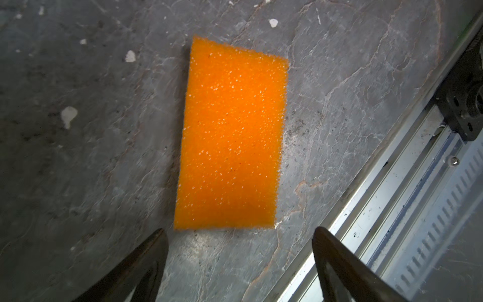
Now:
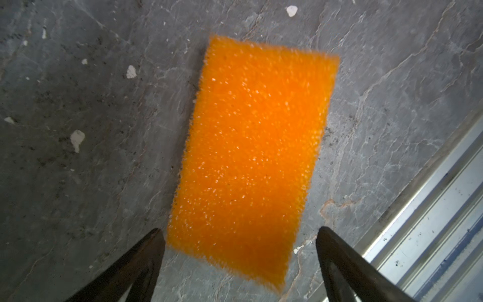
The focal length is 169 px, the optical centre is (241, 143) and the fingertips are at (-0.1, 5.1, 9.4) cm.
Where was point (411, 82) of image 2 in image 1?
[361, 88]
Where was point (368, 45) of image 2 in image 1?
[330, 57]
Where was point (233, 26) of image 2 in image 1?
[226, 28]
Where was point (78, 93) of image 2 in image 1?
[74, 71]
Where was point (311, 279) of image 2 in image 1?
[288, 252]
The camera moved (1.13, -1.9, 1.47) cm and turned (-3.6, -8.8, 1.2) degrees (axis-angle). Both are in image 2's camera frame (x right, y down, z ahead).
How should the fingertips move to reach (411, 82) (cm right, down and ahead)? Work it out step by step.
Same point in image 1: (361, 88)
Lens distortion: small, but non-square pixels can throw off triangulation
Depth ≈ 12.7 cm
Right of the camera ≈ 12.8 cm
Down from the camera ≈ -4.3 cm
Offset = (right, down, depth) - fingertips = (12.8, -4.3, 12.7) - (-0.1, 5.1, 9.4) = (12.9, -9.4, 3.3) cm
Between the fingers? no
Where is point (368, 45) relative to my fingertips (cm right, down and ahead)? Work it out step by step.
Same point in image 1: (330, 57)
Lens distortion: small, but non-square pixels can throw off triangulation
Depth ≈ 12.2 cm
Right of the camera ≈ 9.2 cm
Down from the camera ≈ -6.6 cm
Offset = (right, down, depth) - fingertips = (9.2, -6.6, 12.2) - (-0.1, 5.1, 9.4) = (9.3, -11.7, 2.8) cm
Between the fingers? no
